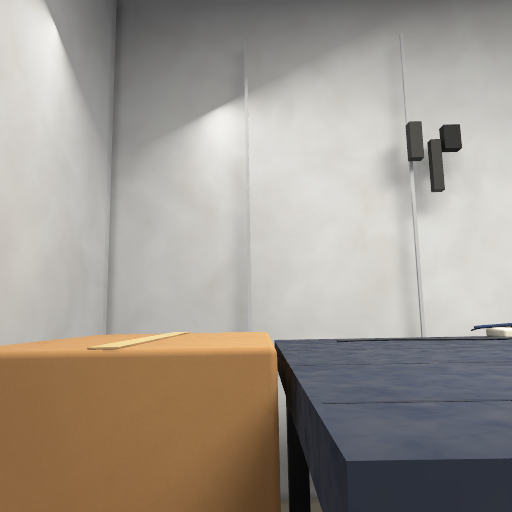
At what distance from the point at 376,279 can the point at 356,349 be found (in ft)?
3.48

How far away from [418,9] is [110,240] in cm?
203.9

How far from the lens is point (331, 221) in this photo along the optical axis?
2.11m

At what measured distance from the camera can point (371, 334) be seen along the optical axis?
2.03 meters

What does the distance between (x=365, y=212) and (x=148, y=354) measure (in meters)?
1.67

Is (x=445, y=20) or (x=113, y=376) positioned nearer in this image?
(x=113, y=376)

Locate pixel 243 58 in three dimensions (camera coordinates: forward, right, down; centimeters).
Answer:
(224.2, -6.6, -105.0)

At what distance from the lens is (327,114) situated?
2192 millimetres

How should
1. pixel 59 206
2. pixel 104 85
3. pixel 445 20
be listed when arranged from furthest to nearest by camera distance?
pixel 445 20 → pixel 104 85 → pixel 59 206

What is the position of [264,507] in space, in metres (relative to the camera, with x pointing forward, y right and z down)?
(0.621, 0.013, 0.370)

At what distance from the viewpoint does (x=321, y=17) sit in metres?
2.27

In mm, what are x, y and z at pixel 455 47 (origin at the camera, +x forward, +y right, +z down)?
(2238, 1058, -1106)

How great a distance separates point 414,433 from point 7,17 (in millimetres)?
1559

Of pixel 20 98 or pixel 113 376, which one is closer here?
pixel 113 376

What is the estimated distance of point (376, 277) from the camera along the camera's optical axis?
2.07m

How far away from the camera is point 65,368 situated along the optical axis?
653 millimetres

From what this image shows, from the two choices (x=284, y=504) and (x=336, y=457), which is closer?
(x=336, y=457)

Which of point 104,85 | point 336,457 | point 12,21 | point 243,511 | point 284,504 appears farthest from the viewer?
point 104,85

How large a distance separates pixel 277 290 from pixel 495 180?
4.055 feet

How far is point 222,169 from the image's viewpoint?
215.6 cm

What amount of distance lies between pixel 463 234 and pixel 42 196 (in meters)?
1.88

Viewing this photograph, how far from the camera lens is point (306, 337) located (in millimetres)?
2030

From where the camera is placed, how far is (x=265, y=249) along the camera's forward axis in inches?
82.44
